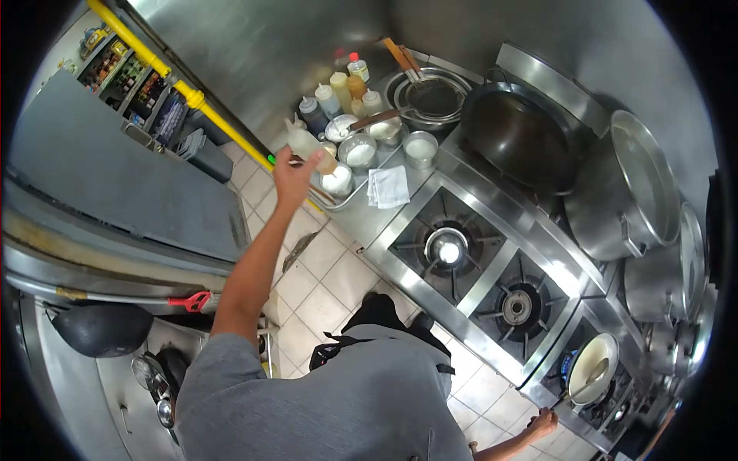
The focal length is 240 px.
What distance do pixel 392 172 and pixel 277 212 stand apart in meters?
0.50

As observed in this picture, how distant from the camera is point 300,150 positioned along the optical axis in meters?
0.44

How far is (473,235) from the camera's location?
29.59 inches

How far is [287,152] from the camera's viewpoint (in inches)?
17.99

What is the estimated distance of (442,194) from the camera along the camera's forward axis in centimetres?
79.3

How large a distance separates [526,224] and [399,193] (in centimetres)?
47.9

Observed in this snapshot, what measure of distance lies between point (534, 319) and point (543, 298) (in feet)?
0.34

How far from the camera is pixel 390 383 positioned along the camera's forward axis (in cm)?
27.5

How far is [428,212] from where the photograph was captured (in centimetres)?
79.8

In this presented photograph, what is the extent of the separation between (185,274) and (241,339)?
1054 millimetres

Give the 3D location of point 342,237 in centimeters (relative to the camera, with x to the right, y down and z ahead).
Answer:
(-14.6, 5.7, 161.8)

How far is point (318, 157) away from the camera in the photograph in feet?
1.50

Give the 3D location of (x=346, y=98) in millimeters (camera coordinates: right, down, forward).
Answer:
(-69, -502, 804)

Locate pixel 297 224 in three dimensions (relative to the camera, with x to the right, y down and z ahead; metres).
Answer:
(-0.489, -0.038, 1.700)

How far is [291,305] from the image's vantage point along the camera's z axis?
62.69 inches

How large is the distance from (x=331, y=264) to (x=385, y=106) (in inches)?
43.42

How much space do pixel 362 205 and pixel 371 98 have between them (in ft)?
1.33

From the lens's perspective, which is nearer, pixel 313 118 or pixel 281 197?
pixel 281 197

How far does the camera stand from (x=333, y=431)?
16.0 centimetres
